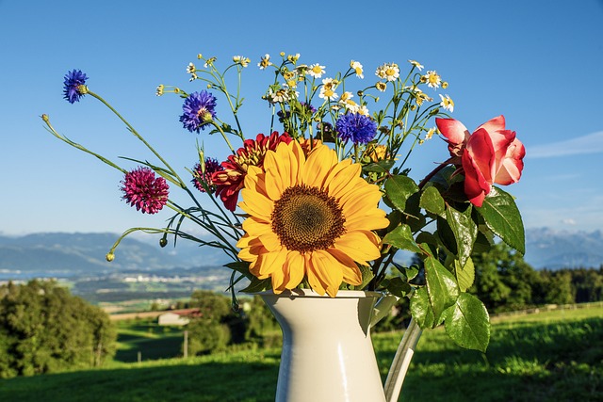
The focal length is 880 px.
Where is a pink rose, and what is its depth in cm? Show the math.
Pixel: (483, 154)
Opposite edges: (448, 119), (511, 183)
Apparent size = √((511 - 448)² + (183 - 119)²) = 90 px
Real size ≈ 8.2 cm
Depth = focal length · real size / apparent size = 880 · 8.2 / 90 = 80.2 cm
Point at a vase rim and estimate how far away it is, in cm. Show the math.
Pixel: (317, 295)
Opposite edges: (252, 293), (383, 294)
Apparent size = √((383 - 252)² + (294 - 293)²) = 131 px
Real size ≈ 12.8 cm
Depth = focal length · real size / apparent size = 880 · 12.8 / 131 = 86.0 cm
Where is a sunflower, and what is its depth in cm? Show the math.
Pixel: (308, 220)
Opposite edges: (272, 151), (351, 284)
Apparent size = √((351 - 272)² + (284 - 151)²) = 155 px
Real size ≈ 14.3 cm
Depth = focal length · real size / apparent size = 880 · 14.3 / 155 = 81.2 cm
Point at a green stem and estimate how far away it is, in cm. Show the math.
Pixel: (138, 136)
Opposite edges: (89, 90), (183, 184)
Apparent size = √((183 - 89)² + (184 - 90)²) = 133 px
Real size ≈ 13.3 cm
Depth = focal length · real size / apparent size = 880 · 13.3 / 133 = 88.0 cm
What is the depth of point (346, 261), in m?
0.809
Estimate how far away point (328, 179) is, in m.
0.826
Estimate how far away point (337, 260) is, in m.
0.809
